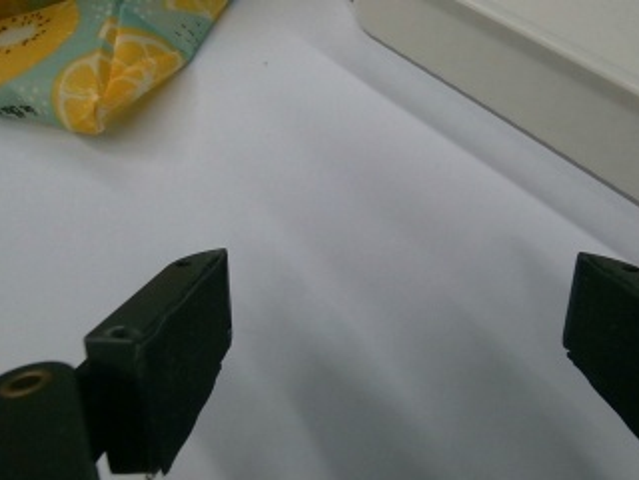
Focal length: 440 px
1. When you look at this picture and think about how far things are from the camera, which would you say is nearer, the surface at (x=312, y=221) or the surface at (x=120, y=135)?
surface at (x=312, y=221)
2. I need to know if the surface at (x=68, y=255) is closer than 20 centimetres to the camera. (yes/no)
yes
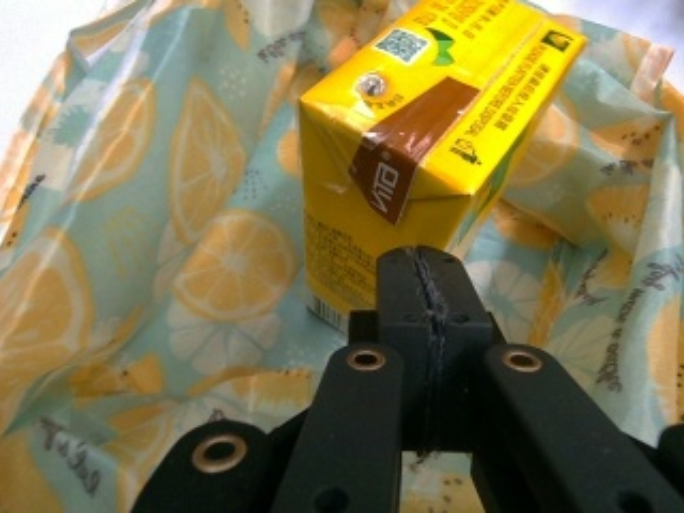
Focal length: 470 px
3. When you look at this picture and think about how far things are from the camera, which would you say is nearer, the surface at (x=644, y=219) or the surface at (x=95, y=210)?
surface at (x=95, y=210)
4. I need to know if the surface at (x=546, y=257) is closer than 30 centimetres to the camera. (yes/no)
yes
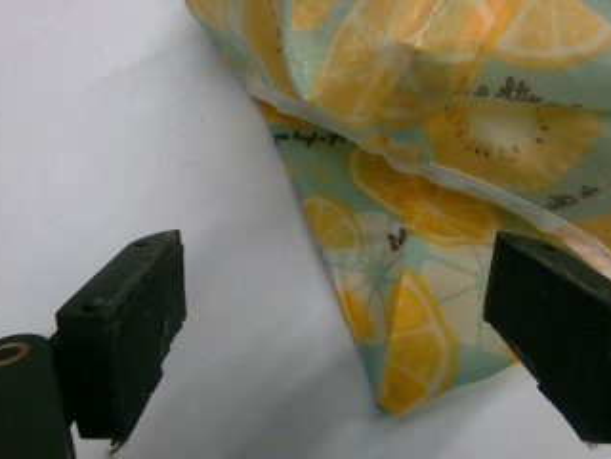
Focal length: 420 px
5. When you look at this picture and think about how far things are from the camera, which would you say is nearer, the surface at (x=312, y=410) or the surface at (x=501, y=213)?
surface at (x=312, y=410)
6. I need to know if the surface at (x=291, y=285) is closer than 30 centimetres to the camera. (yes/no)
yes
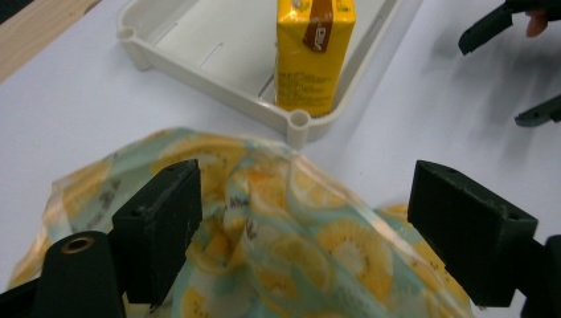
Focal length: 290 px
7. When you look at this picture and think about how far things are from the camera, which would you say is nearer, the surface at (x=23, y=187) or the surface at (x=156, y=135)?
surface at (x=156, y=135)
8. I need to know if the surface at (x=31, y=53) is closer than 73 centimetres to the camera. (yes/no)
yes
